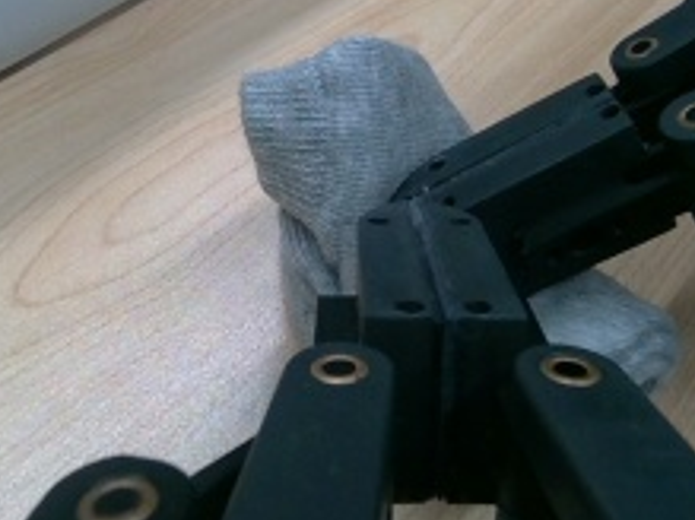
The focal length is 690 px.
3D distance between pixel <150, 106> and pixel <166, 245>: 5 centimetres
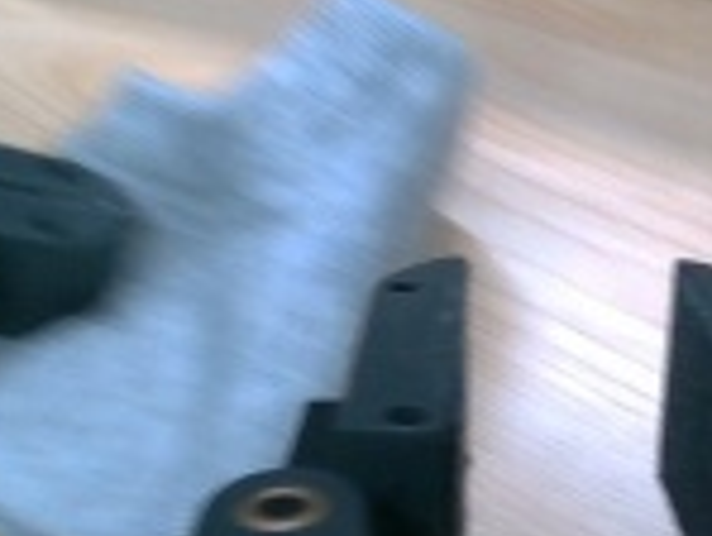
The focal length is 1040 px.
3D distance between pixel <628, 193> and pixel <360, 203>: 6 centimetres
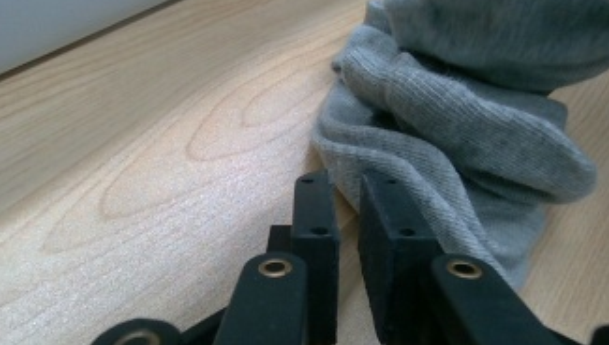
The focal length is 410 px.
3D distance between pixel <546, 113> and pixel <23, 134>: 16 centimetres
